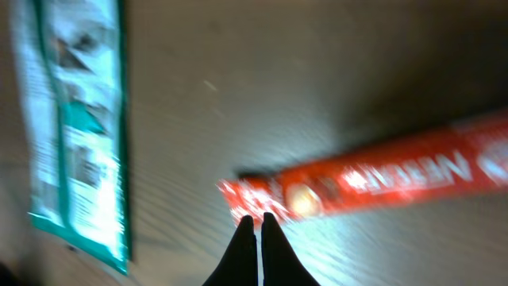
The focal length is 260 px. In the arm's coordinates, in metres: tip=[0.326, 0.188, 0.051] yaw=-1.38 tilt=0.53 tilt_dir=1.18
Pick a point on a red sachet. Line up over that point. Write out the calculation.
Red sachet: at (443, 163)
Where the gripper would land: (293, 192)
Gap right in the image ≈ 0.065 m
Gap up in the image ≈ 0.024 m
Image right, in the arm's axes = (cos(yaw), sin(yaw)) = (cos(-1.38), sin(-1.38)) = (0.190, -0.982)
Image up, in the arm's axes = (-sin(yaw), cos(yaw)) = (0.982, 0.190)
Move = gap right × image right + gap up × image up = 0.065 × (0.190, -0.982) + 0.024 × (0.982, 0.190) = (0.036, -0.059) m
New position = tip + move = (0.326, 0.188) + (0.036, -0.059) = (0.362, 0.129) m
Distance to move = √(0.036² + (-0.059)²) = 0.069 m
Already lined up (within 0.02 m)? 0.069 ≥ 0.02, so no
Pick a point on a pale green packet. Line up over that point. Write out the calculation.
Pale green packet: at (67, 32)
Where the gripper would land: (293, 192)
Gap right in the image ≈ -0.176 m
Gap up in the image ≈ 0.100 m
Image right, in the arm's axes = (cos(yaw), sin(yaw)) = (cos(-1.38), sin(-1.38)) = (0.190, -0.982)
Image up, in the arm's axes = (-sin(yaw), cos(yaw)) = (0.982, 0.190)
Move = gap right × image right + gap up × image up = -0.176 × (0.190, -0.982) + 0.100 × (0.982, 0.190) = (0.065, 0.192) m
New position = tip + move = (0.326, 0.188) + (0.065, 0.192) = (0.391, 0.380) m
Distance to move = √(0.065² + 0.192²) = 0.203 m
Already lined up (within 0.02 m)? 0.203 ≥ 0.02, so no
